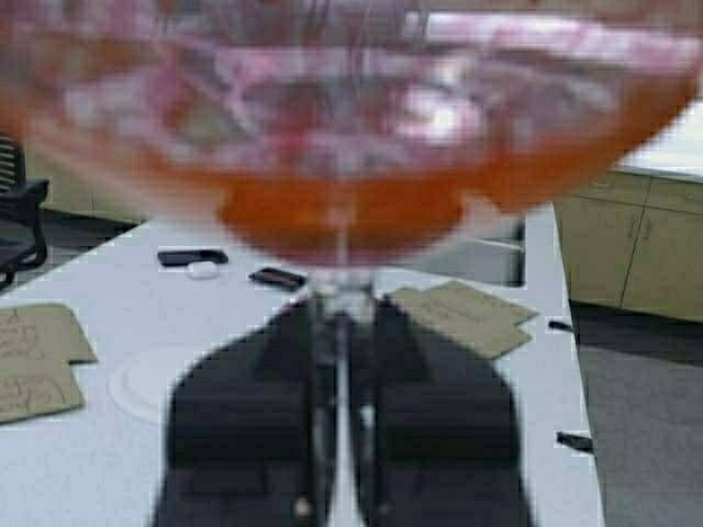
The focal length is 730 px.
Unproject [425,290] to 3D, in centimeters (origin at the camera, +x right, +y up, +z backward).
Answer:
(13.5, -1.6, -131.3)

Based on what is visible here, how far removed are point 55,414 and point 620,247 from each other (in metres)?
2.987

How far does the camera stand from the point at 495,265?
1.625m

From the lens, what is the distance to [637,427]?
8.527ft

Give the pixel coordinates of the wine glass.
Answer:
[339, 165]

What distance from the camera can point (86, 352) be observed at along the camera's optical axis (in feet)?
3.205

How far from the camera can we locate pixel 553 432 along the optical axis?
918mm

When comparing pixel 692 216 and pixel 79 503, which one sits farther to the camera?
pixel 692 216

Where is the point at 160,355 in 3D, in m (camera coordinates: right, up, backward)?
(-0.263, -0.102, -0.998)

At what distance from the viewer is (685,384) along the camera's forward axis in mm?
2942

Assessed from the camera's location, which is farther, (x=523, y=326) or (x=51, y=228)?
(x=51, y=228)

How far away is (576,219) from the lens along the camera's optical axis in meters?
3.356

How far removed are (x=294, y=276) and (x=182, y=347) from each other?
12.30 inches

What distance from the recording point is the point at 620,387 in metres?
2.868

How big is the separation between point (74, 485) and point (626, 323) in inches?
125.19

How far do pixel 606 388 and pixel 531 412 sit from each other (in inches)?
81.40

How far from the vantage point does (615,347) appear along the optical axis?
3.209m

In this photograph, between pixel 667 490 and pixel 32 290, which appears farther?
pixel 667 490
